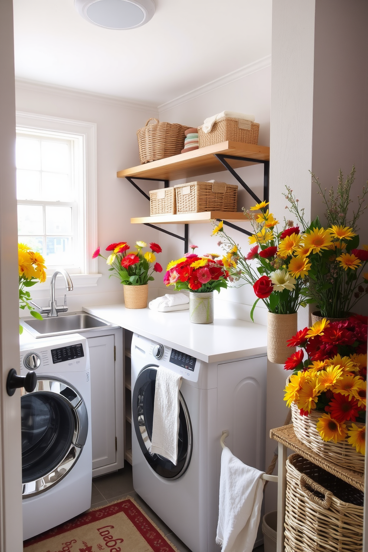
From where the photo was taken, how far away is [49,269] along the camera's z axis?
9.75 feet

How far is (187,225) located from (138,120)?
92cm

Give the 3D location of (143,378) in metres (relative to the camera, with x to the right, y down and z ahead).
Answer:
(-0.21, 0.54, 2.25)

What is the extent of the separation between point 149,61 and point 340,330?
6.32 feet

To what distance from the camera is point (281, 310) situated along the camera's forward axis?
1.49 meters

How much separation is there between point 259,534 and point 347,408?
1252mm

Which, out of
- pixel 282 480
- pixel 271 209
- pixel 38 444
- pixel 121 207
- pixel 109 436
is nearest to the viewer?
pixel 282 480

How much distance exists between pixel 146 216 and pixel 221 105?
105 cm

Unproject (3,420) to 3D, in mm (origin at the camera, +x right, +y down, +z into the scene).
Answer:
(-447, 357, 1048)

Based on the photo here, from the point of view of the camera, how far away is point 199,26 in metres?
2.01

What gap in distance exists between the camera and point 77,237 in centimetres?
311

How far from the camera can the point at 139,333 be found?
2.28 metres

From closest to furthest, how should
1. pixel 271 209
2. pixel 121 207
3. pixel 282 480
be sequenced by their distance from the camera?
1. pixel 282 480
2. pixel 271 209
3. pixel 121 207

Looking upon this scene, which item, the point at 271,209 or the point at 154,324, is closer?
the point at 271,209

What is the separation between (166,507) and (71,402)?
70 centimetres

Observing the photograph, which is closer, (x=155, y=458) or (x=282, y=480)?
(x=282, y=480)

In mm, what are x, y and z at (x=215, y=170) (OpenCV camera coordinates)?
(204, -681, 2719)

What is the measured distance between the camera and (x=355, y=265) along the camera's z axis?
1323 millimetres

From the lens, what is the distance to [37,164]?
2938 mm

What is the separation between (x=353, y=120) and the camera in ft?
5.38

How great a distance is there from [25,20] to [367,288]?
190cm

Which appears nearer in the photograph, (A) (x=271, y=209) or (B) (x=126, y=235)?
(A) (x=271, y=209)

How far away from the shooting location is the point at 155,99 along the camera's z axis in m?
3.11
